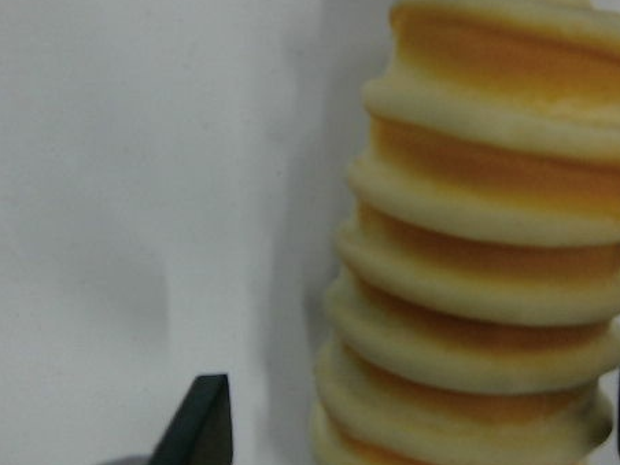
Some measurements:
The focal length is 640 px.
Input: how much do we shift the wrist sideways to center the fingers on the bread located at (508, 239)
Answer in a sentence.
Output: Measured sideways from the fingers, the position of the bread located at (508, 239) is 1.1 centimetres right.
